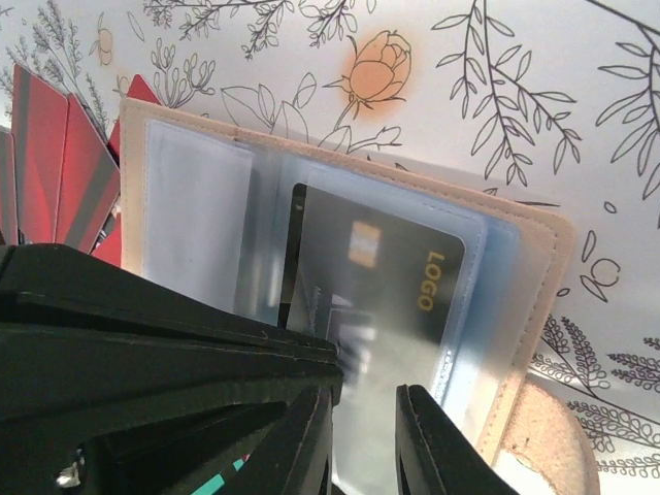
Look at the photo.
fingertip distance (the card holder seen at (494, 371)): 3.4cm
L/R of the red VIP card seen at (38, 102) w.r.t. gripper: left
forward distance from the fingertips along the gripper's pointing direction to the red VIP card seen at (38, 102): 14.4cm
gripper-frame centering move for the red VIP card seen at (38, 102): left: 16.0cm and up: 4.6cm
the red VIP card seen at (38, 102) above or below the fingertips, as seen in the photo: above
